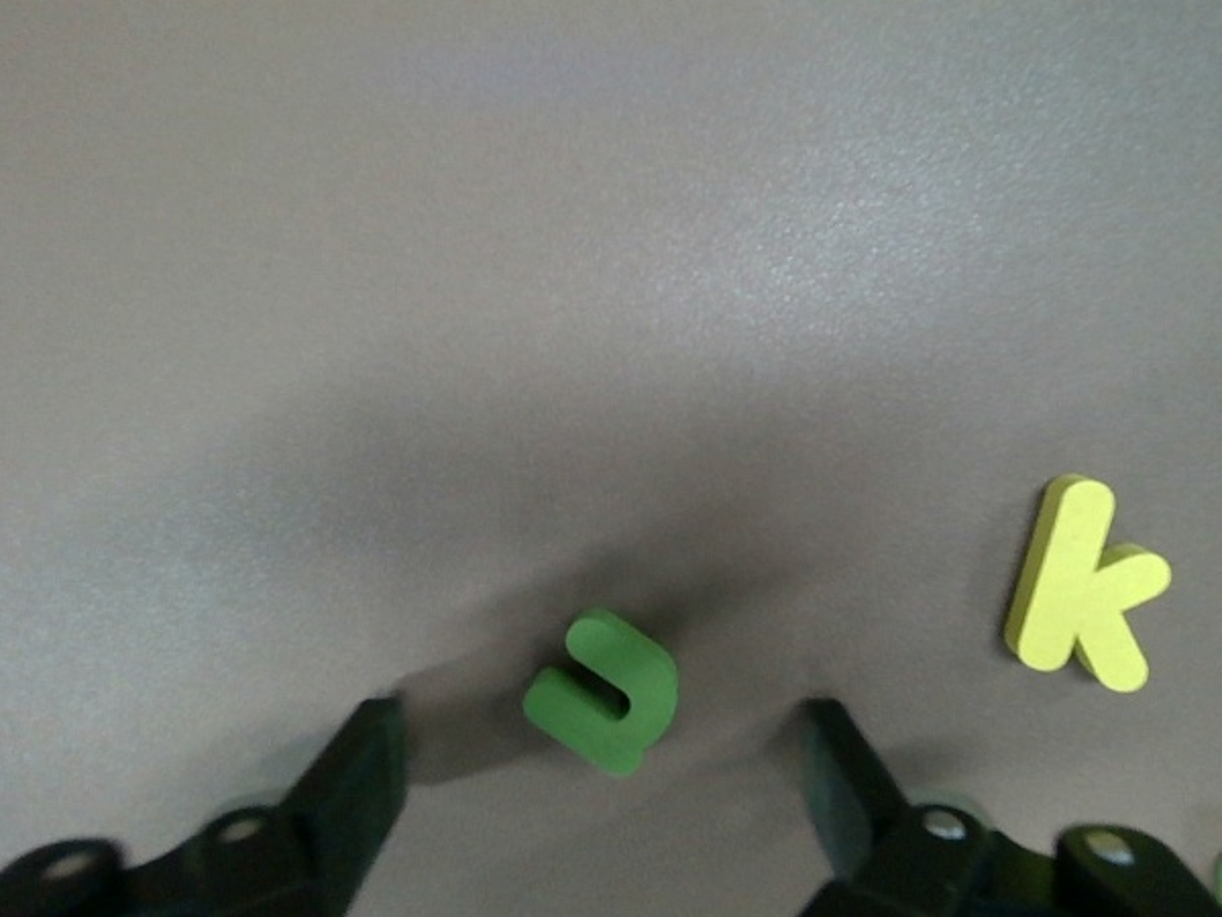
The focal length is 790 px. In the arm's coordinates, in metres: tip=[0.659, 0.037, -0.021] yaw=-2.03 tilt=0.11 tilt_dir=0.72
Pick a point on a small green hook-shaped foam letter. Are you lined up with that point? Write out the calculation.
Small green hook-shaped foam letter: pixel (607, 734)
Going straight down, the gripper lands at: (603, 718)
Offset right in the image: about 0.004 m
Offset up in the image: about 0.006 m, after correcting for the viewing angle (in raw pixels, the point is below the landing spot)
Image right, in the arm's axes = (cos(yaw), sin(yaw)) = (cos(-2.03), sin(-2.03)) = (-0.443, -0.896)
Image up, in the arm's axes = (-sin(yaw), cos(yaw)) = (0.896, -0.443)
Move = offset right * image right + offset up * image up = 0.004 * (-0.443, -0.896) + 0.006 * (0.896, -0.443) = (0.004, -0.006) m
Goal = tip + move = (0.659, 0.037) + (0.004, -0.006) = (0.663, 0.031) m
Distance to move = sqrt(0.004^2 + (-0.006)^2) = 0.007 m
Lined up (within 0.02 m)? 0.007 < 0.02, so yes
